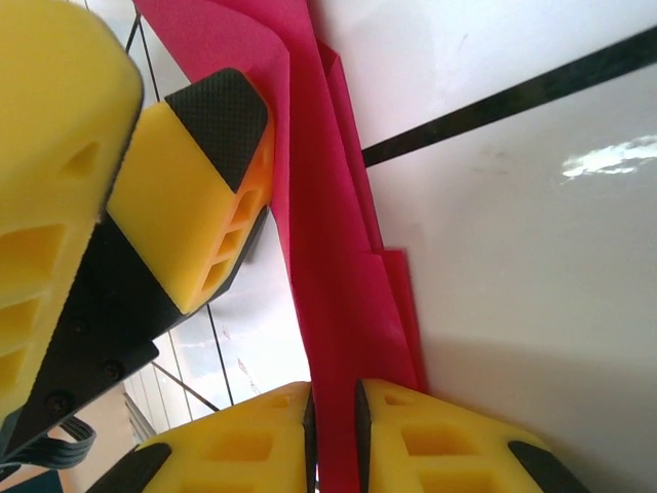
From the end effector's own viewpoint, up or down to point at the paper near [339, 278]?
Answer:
Up.
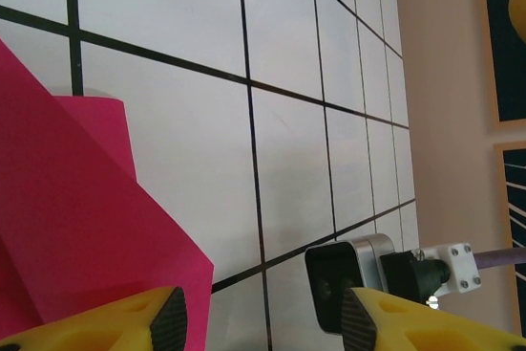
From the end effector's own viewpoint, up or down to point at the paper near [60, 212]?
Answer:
Up.
